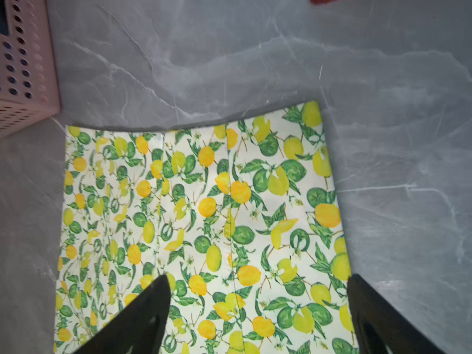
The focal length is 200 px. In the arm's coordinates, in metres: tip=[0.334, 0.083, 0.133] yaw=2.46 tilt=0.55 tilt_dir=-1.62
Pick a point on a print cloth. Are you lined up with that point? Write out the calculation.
Print cloth: pixel (209, 205)
Going straight down, the gripper lands at: (292, 224)
Gap right in the picture ≈ -0.092 m
Gap up in the picture ≈ 0.012 m
Picture right, in the arm's axes = (cos(yaw), sin(yaw)) = (cos(2.46), sin(2.46)) = (-0.777, 0.630)
Picture up, in the arm's axes = (-sin(yaw), cos(yaw)) = (-0.630, -0.777)
Move = gap right × picture right + gap up × picture up = -0.092 × (-0.777, 0.630) + 0.012 × (-0.630, -0.777) = (0.064, -0.067) m
Target = tip + move = (0.334, 0.083) + (0.064, -0.067) = (0.398, 0.016) m
Length of the move = √(0.064² + (-0.067)²) = 0.093 m
Lined up (within 0.02 m)? 0.093 ≥ 0.02, so no
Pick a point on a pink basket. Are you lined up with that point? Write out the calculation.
Pink basket: pixel (26, 64)
Going straight down, the gripper lands at: (292, 224)
Gap right in the picture ≈ -0.374 m
Gap up in the picture ≈ 0.188 m
Picture right, in the arm's axes = (cos(yaw), sin(yaw)) = (cos(2.46), sin(2.46)) = (-0.777, 0.630)
Picture up, in the arm's axes = (-sin(yaw), cos(yaw)) = (-0.630, -0.777)
Move = gap right × picture right + gap up × picture up = -0.374 × (-0.777, 0.630) + 0.188 × (-0.630, -0.777) = (0.172, -0.382) m
Target = tip + move = (0.334, 0.083) + (0.172, -0.382) = (0.506, -0.299) m
Length of the move = √(0.172² + (-0.382)²) = 0.419 m
Lined up (within 0.02 m)? 0.419 ≥ 0.02, so no
